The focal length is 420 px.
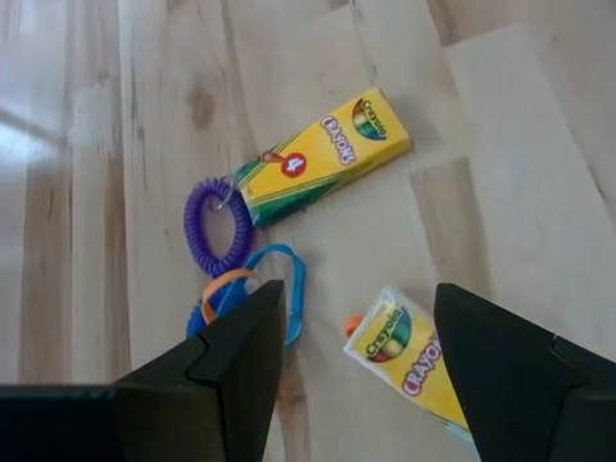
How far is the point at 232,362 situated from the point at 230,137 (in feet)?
0.724

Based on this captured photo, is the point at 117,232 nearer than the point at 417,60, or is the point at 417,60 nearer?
the point at 417,60

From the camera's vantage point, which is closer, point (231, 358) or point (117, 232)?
point (231, 358)

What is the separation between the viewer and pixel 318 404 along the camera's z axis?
0.205 meters

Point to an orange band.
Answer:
[213,290]

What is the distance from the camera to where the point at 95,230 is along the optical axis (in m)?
0.283

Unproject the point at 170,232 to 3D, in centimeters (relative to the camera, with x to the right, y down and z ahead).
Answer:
(-8.6, 0.1, 26.3)

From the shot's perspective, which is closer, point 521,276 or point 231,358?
point 231,358

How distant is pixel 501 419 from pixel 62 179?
325mm

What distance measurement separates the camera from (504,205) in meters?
0.202

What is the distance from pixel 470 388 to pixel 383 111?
0.172 meters

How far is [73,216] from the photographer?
29.3 centimetres

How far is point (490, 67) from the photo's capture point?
22.4 centimetres

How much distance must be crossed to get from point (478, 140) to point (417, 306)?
95mm

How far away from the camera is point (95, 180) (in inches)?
11.65

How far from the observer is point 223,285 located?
0.215 m

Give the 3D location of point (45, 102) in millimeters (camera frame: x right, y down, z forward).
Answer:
(-210, -103, 337)

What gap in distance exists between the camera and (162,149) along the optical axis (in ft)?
0.930
